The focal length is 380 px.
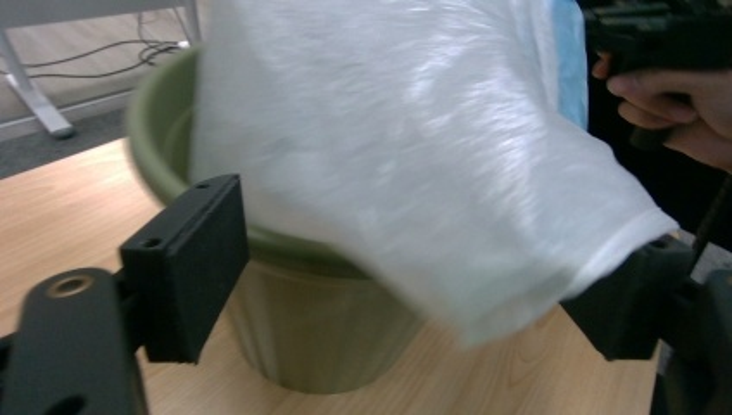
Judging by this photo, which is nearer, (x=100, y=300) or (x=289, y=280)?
(x=100, y=300)

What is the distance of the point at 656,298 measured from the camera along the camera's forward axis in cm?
7.6

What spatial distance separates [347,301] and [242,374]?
6.43 inches

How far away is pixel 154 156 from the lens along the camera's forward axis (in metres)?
0.151

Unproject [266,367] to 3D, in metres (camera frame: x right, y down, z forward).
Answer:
(-0.069, 0.111, 0.260)

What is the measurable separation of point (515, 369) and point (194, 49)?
0.340 m

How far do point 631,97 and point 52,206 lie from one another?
0.517 m

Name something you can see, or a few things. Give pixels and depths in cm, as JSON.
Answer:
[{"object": "bucket", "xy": [318, 319], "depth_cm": 18.2}]

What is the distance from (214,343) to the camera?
296mm

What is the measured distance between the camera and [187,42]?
1.956 metres

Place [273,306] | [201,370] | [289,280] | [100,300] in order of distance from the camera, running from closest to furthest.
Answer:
[100,300]
[289,280]
[273,306]
[201,370]

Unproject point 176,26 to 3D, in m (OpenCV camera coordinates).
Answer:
(-1.080, -1.032, 2.125)

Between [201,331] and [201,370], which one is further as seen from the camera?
[201,370]

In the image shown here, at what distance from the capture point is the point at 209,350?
29.2 centimetres

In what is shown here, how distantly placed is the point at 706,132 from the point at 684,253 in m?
0.279

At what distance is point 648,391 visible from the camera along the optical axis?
1.044 ft

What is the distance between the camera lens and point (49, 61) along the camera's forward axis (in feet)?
5.583

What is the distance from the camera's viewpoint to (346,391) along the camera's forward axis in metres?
0.281
